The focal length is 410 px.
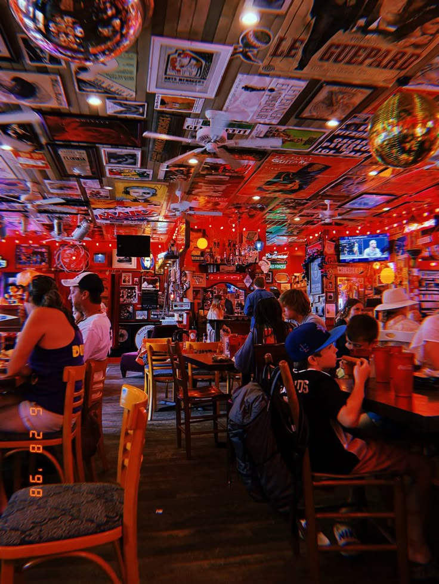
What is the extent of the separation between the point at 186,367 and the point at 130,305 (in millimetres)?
8650

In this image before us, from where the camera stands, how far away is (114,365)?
12164 millimetres

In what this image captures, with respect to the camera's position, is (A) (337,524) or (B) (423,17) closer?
(A) (337,524)

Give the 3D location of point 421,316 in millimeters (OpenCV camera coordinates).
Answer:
(4297, 520, 8719)

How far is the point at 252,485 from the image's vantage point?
2.24 metres

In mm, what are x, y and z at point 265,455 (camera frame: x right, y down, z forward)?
(241, 867, 2166)

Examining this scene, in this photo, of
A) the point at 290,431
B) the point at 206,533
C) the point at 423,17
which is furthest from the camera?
the point at 423,17

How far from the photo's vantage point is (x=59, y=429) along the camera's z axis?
247 cm

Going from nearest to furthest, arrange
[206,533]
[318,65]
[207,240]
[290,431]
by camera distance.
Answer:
[290,431] < [206,533] < [318,65] < [207,240]

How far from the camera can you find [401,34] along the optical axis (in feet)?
12.4

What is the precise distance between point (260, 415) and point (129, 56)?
12.4ft

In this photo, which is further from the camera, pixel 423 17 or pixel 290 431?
pixel 423 17

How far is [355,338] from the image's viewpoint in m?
2.75

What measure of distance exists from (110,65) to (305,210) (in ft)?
23.6

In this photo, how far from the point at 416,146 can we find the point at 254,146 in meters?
2.99

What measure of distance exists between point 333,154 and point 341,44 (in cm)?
290

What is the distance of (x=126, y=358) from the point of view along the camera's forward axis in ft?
29.7

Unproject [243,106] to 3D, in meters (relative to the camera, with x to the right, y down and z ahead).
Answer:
(0.30, -2.34, 5.17)

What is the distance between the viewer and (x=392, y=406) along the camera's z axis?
1.82m

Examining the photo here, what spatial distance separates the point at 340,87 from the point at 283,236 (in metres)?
10.3

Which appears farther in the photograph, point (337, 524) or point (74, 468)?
point (74, 468)

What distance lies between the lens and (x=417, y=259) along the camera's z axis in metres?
9.30

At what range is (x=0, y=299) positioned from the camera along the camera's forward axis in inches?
217
